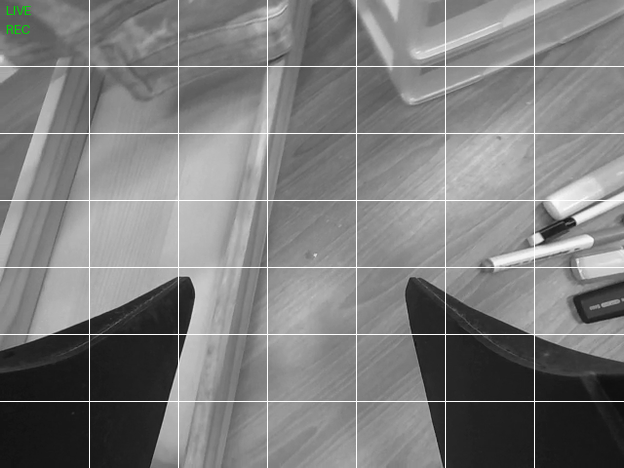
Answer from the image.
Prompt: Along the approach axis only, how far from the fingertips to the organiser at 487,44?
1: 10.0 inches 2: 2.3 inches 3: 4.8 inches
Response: 1

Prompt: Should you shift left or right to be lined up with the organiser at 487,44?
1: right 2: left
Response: 1

